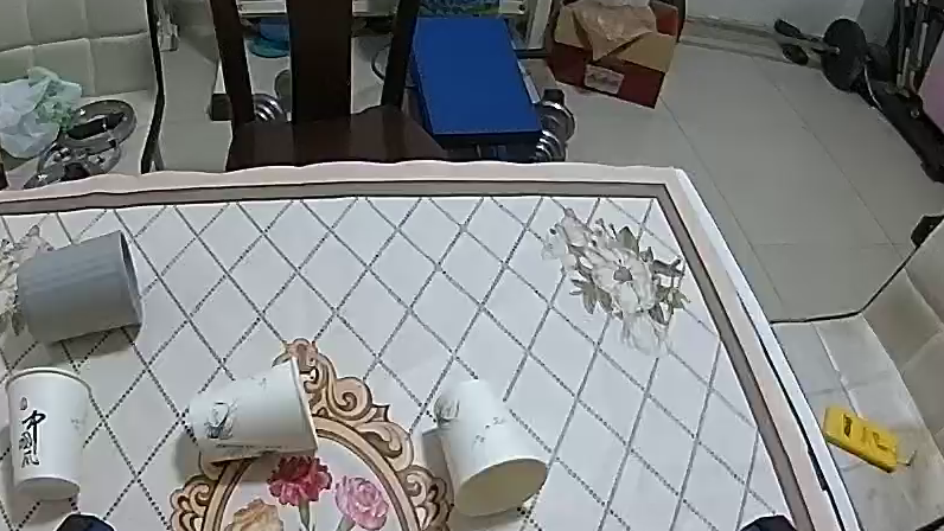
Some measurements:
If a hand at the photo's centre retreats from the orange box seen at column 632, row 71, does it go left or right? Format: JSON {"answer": "left"}
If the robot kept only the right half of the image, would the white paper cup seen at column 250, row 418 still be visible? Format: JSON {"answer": "no"}
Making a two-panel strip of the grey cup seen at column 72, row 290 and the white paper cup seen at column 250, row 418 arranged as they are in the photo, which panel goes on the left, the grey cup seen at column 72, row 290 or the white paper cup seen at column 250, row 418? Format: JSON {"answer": "the grey cup"}
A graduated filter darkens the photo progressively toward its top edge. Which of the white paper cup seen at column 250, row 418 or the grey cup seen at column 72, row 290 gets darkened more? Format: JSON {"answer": "the grey cup"}
